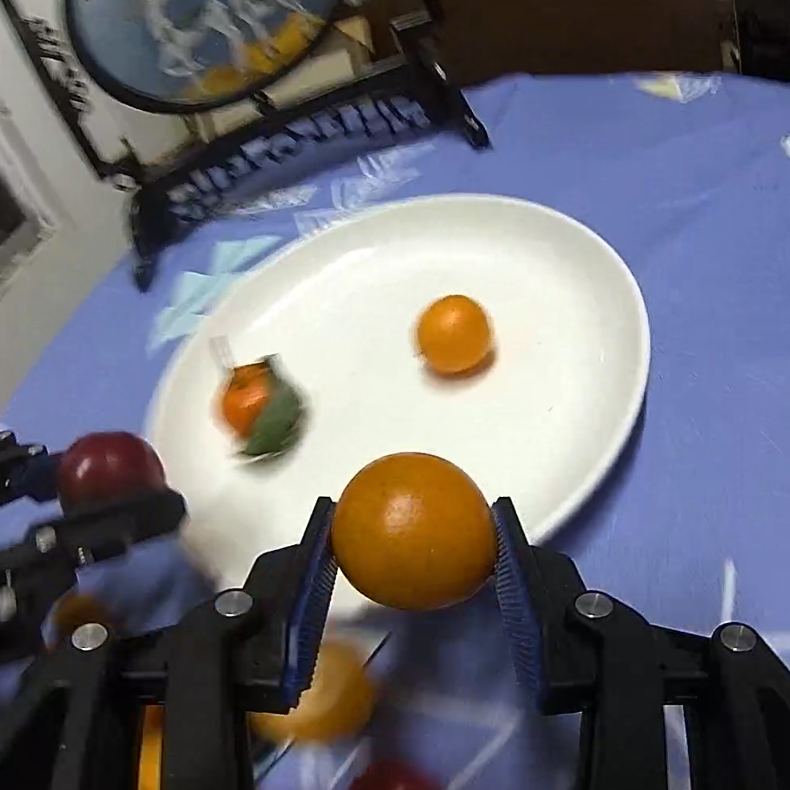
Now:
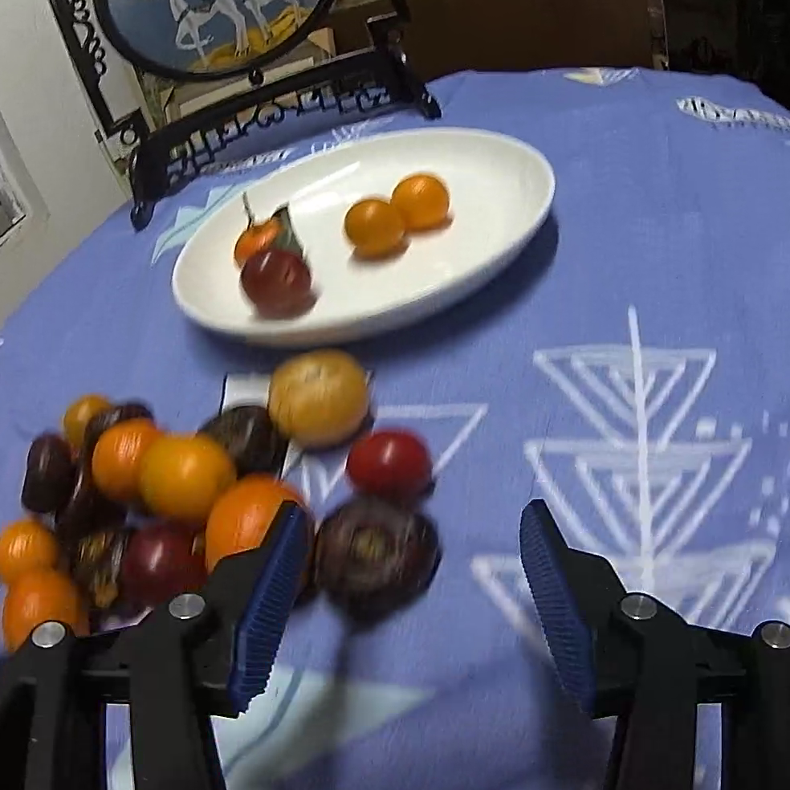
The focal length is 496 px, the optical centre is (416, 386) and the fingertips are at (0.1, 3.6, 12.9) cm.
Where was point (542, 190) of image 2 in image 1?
[630, 331]
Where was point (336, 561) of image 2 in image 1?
out of view
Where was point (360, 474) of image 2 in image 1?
out of view
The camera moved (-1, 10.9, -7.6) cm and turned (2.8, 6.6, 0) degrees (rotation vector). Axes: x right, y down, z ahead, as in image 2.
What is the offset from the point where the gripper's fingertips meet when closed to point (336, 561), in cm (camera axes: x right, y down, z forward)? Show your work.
In image 1: out of view, so can't triangulate
Estimated depth ≈ 15.3 cm
Right of the camera ≈ -2.6 cm
Down from the camera ≈ 5.7 cm
Offset = (right, down, depth) - fingertips = (-2.6, 5.7, 15.3) - (0.1, 3.6, 12.9) = (-2.7, 2.1, 2.4) cm
Would closing now pinch that exact spot? no
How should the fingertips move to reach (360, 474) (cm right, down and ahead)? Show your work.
In image 1: out of view, so can't triangulate
Estimated depth ≈ 17.9 cm
Right of the camera = (x - centre x) * depth / focal length = (360 - 416) * 17.9 / 496 = -2.0 cm
Down from the camera = (y - centre y) * depth / focal length = (474 - 386) * 17.9 / 496 = 3.2 cm
Offset = (right, down, depth) - fingertips = (-2.0, 3.2, 17.9) - (0.1, 3.6, 12.9) = (-2.1, -0.4, 5.0) cm
Would closing now pinch that exact spot? no
